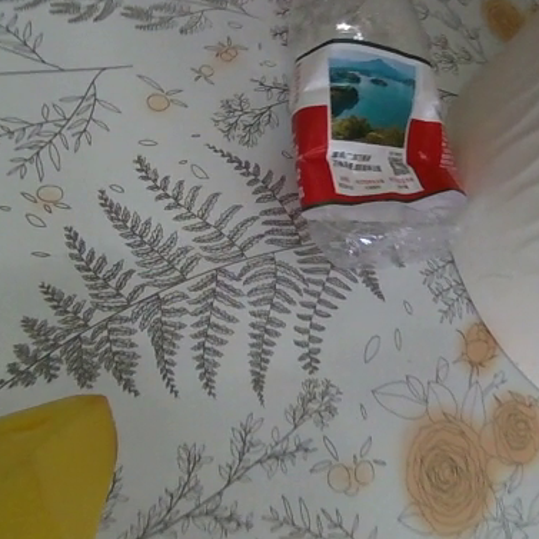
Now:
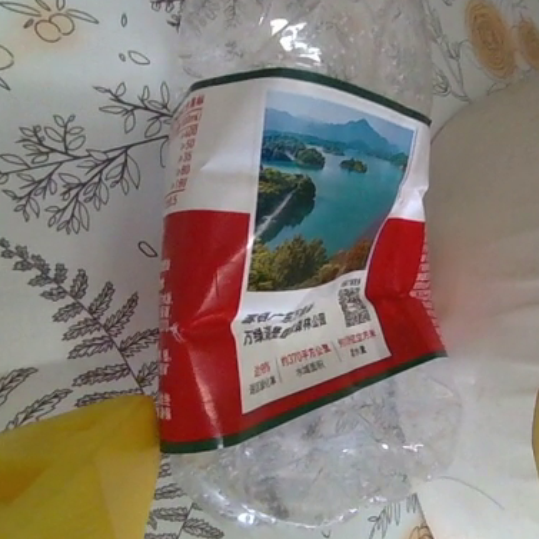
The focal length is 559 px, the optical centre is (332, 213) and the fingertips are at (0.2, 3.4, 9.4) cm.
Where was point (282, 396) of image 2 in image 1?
[357, 195]
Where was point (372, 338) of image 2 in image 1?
[412, 182]
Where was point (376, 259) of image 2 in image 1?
[410, 143]
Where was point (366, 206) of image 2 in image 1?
[391, 104]
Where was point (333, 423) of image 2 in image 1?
[390, 217]
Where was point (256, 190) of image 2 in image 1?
[329, 94]
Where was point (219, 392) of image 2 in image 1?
[323, 182]
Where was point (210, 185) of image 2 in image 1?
[308, 96]
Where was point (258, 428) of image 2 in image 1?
[345, 203]
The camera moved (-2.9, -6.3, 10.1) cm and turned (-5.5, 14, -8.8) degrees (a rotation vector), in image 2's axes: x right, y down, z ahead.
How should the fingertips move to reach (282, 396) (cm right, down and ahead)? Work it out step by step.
In image 1: (357, 195)
Lens distortion: small
Without the rotation = (357, 195) rotated by (5.5, -14, 8.8) degrees = (226, 134)
Parallax in y = 134 - 396 = -262 px
Pixels from centre = 134 - 213 = -79 px
Depth = (focal length * move down - pixels from centre * move ahead) / parallax = (559 * (-6.3) - (-79) * 10.1) / (-262) = (-3521.7 - (-797.9)) / (-262) = -2723.8 / (-262) = 10.4 cm
Right of the camera = (x - centre x) * depth / focal length = (282 - 332) * 10.4 / 559 = -0.9 cm
Down from the camera = (y - centre y) * depth / focal length = (396 - 213) * 10.4 / 559 = 3.4 cm
Offset = (right, down, depth) - fingertips = (-0.9, 3.4, 10.4) - (0.2, 3.4, 9.4) = (-1.1, 0.0, 1.0) cm
Between the fingers? maybe
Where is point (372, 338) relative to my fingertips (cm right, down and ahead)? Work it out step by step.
In image 1: (412, 182)
Lens distortion: small
Without the rotation = (412, 182) rotated by (5.5, -14, 8.8) degrees = (283, 130)
Parallax in y = 130 - 338 = -208 px
Pixels from centre = 130 - 213 = -83 px
Depth = (focal length * move down - pixels from centre * move ahead) / parallax = (559 * (-6.3) - (-83) * 10.1) / (-208) = (-3521.7 - (-838.3)) / (-208) = -2683.4 / (-208) = 12.9 cm
Right of the camera = (x - centre x) * depth / focal length = (372 - 332) * 12.9 / 559 = 0.9 cm
Down from the camera = (y - centre y) * depth / focal length = (338 - 213) * 12.9 / 559 = 2.9 cm
Offset = (right, down, depth) - fingertips = (0.9, 2.9, 12.9) - (0.2, 3.4, 9.4) = (0.7, -0.5, 3.5) cm
Between the fingers? no
